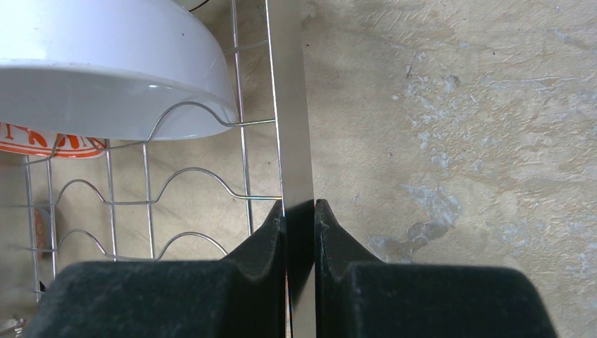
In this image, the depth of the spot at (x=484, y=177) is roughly 152mm.
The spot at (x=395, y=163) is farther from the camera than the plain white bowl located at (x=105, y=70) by 66mm.
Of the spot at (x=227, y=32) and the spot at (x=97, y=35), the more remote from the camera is the spot at (x=227, y=32).
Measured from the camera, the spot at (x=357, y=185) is 181mm away.
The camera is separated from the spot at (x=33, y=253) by 350mm.
